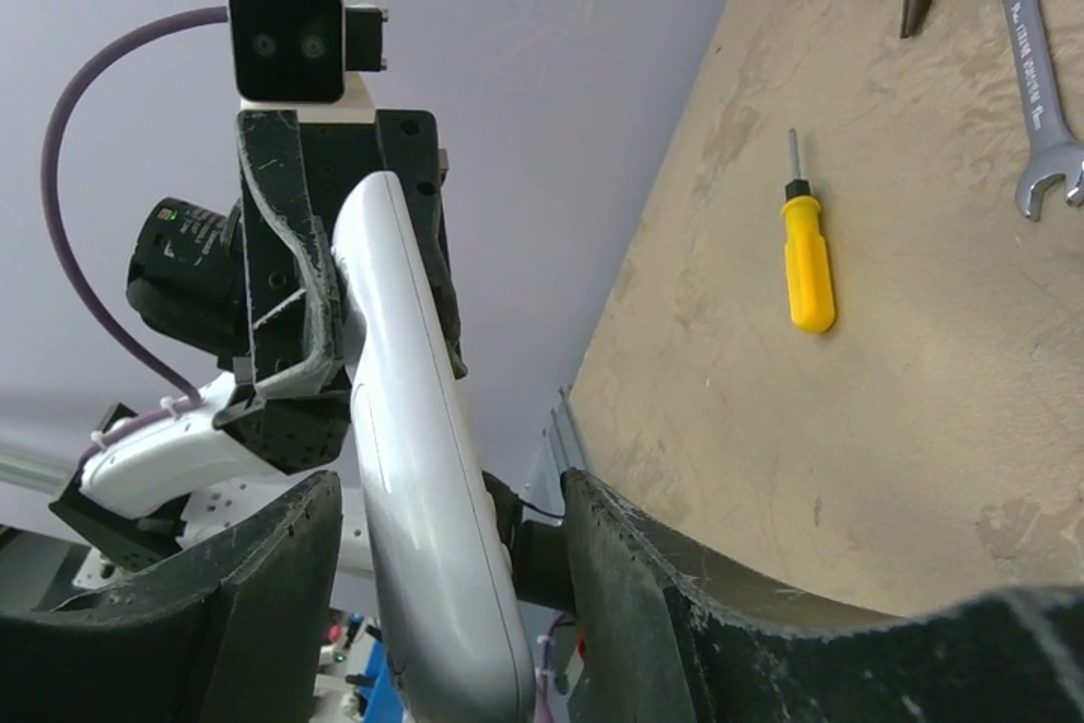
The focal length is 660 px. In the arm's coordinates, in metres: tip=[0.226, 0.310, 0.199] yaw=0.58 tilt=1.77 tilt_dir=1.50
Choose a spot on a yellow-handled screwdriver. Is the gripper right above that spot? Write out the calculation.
Yellow-handled screwdriver: pixel (810, 297)
Spot straight below the gripper: right of the image
Gap right in the image ~ 0.091 m (as if seen from straight overhead; perspective puts the point's pixel left of the landing spot)
Gap up in the image ~ 0.175 m
Image right, in the arm's axes = (cos(yaw), sin(yaw)) = (cos(0.58), sin(0.58)) = (0.836, 0.548)
Image up, in the arm's axes = (-sin(yaw), cos(yaw)) = (-0.548, 0.836)
Move = gap right * image right + gap up * image up = 0.091 * (0.836, 0.548) + 0.175 * (-0.548, 0.836) = (-0.020, 0.196) m
Goal = tip + move = (0.226, 0.310) + (-0.020, 0.196) = (0.206, 0.506) m
Length of the move = sqrt((-0.020)**2 + 0.196**2) = 0.197 m
Lined up (within 0.02 m)? 0.197 >= 0.02, so no
